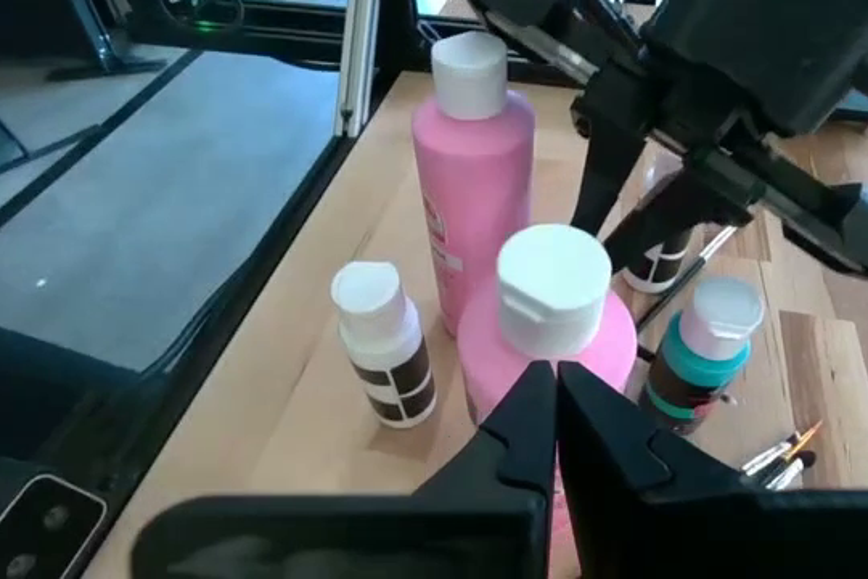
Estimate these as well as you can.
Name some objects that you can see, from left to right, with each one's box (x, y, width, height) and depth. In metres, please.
small white bottle: [331, 262, 105, 166], 0.209 m
pink bottle: [411, 32, 124, 303], 0.197 m
pink bottle: [458, 225, 179, 328], 0.116 m
paintbrush: [635, 227, 103, 108], 0.331 m
teal paint bottle: [638, 277, 126, 159], 0.201 m
paintbrush: [765, 450, 52, 41], 0.258 m

